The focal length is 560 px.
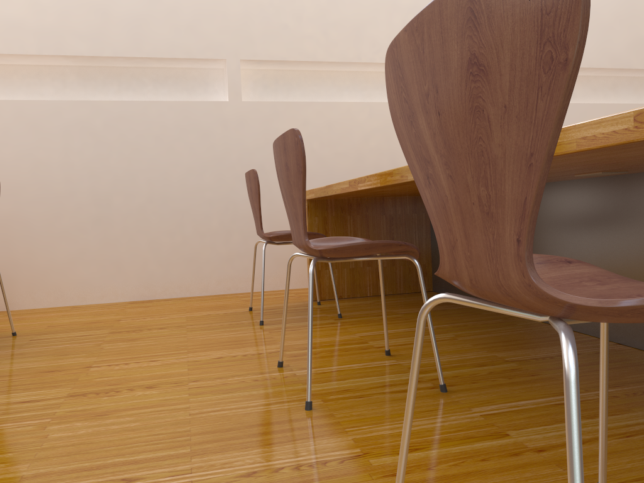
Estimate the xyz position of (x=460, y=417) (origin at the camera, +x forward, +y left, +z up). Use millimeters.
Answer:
(1263, -313, -398)

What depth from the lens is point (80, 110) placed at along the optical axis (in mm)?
3281

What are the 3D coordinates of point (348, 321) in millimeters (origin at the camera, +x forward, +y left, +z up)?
(2458, -115, -351)

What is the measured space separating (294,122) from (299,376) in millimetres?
2271

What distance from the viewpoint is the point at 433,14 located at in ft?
1.88

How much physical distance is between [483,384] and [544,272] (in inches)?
31.0

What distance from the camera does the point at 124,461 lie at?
3.63 feet

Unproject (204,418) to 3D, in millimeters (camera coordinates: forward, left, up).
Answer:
(1329, 281, -422)

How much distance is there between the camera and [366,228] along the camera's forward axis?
3.12 meters

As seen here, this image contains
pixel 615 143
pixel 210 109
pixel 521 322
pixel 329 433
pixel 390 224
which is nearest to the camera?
pixel 615 143

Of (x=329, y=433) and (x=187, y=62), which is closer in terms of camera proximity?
(x=329, y=433)

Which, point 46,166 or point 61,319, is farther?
point 46,166

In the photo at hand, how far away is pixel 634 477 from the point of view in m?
0.95

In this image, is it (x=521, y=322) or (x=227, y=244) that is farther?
(x=227, y=244)

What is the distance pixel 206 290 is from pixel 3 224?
47.8 inches

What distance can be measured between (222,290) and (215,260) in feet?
0.66

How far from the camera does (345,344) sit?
2011 millimetres

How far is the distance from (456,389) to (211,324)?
53.3 inches

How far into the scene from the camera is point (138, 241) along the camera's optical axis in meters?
3.38

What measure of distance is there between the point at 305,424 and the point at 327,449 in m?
0.15

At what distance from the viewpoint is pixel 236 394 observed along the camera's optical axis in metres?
1.50

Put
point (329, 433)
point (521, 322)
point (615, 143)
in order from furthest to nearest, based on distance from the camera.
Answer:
point (521, 322), point (329, 433), point (615, 143)

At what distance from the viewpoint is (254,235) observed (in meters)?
3.56
